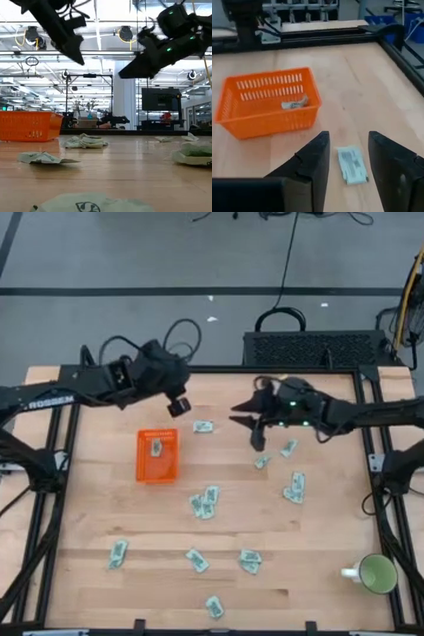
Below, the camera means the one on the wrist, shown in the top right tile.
horizontal and vertical end effector correction for the sachet @ x=353, y=163 (centimeters):
right: 2.3; down: 12.0
tool tip to the sachet @ x=353, y=163 along axis (centimeters):
13.6
